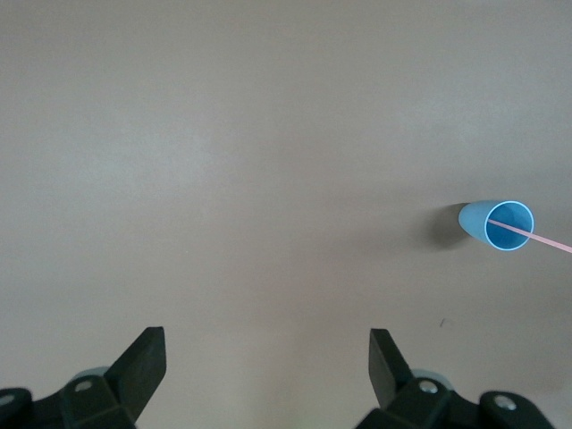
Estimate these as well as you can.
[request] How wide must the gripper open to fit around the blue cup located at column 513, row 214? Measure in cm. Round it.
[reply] 7 cm
